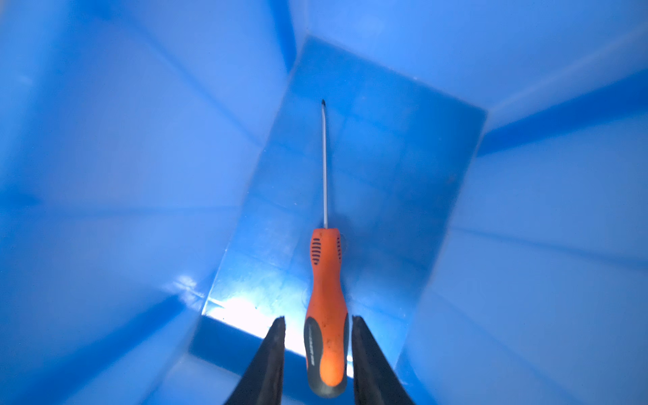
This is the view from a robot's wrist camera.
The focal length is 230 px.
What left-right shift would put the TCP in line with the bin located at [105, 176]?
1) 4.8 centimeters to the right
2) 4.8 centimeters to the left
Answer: 2
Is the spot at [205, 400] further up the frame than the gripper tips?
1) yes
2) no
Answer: 2
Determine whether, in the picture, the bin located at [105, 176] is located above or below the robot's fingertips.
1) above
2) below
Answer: 1
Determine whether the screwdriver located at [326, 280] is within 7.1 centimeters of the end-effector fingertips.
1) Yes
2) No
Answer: 1
